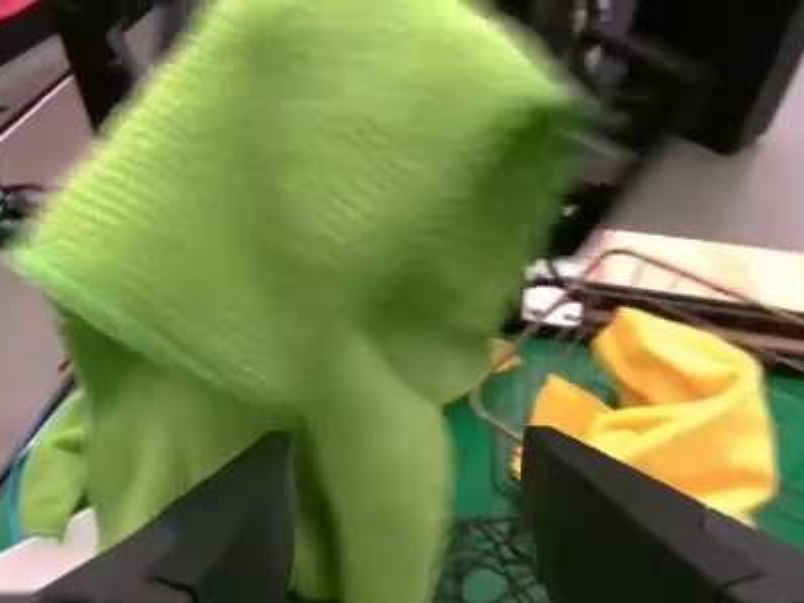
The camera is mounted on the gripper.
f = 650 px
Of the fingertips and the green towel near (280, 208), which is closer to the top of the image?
the green towel near (280, 208)
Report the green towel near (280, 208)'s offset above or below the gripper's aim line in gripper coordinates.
40 mm up
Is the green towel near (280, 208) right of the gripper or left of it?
left
